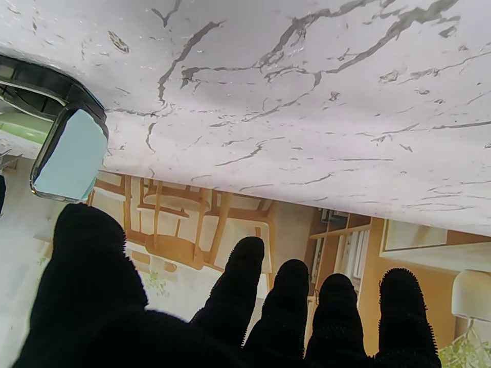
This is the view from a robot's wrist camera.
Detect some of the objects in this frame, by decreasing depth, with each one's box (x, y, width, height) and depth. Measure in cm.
- wooden chair: [87, 172, 38, 33]; 73.3 cm
- wooden chair: [137, 178, 52, 41]; 68.8 cm
- green plant: [149, 271, 20, 25]; 67.5 cm
- wooden chair: [144, 234, 61, 36]; 65.1 cm
- wooden chair: [143, 180, 68, 31]; 64.5 cm
- wooden chair: [205, 191, 71, 95]; 60.0 cm
- wooden bookshelf: [304, 208, 78, 133]; 52.1 cm

